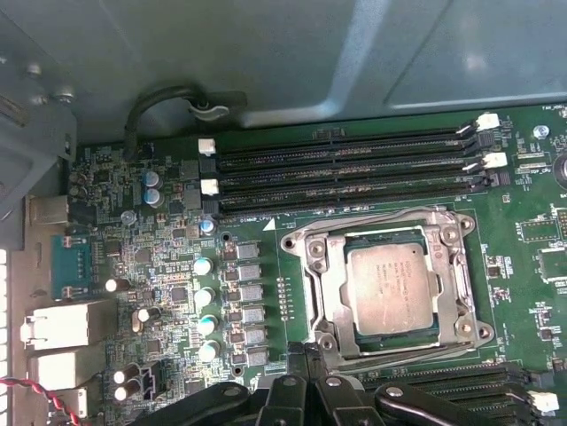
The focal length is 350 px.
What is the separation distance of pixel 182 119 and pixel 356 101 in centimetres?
8.8

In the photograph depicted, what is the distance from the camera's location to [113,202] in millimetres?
183

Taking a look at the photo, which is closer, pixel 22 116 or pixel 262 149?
pixel 22 116

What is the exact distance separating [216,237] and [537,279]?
0.556 feet

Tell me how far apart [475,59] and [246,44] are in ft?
0.319

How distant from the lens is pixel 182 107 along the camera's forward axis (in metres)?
0.165

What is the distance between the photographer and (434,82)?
0.164 metres

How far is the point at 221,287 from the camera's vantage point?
0.583 feet

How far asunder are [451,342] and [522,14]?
14.1cm

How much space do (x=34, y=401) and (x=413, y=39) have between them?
21.0 cm

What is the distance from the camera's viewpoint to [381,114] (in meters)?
0.192

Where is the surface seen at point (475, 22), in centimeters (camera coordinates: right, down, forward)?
(6.8, -6.9, 12.3)

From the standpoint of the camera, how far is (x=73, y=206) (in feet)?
0.532

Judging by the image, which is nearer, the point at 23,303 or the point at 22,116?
the point at 22,116

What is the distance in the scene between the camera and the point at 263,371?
173mm

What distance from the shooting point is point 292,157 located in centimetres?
18.7

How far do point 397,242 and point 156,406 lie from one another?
5.63 inches

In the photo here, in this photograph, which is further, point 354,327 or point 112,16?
point 354,327

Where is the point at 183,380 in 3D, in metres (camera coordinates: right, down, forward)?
(-0.049, 0.080, 0.172)

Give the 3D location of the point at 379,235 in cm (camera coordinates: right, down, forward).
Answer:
(4.9, 1.0, 18.0)

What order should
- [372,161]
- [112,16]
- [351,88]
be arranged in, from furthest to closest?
[372,161] > [351,88] > [112,16]

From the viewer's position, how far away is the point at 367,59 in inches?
5.53

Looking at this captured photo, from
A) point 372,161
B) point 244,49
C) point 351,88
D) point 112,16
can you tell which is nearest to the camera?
point 112,16
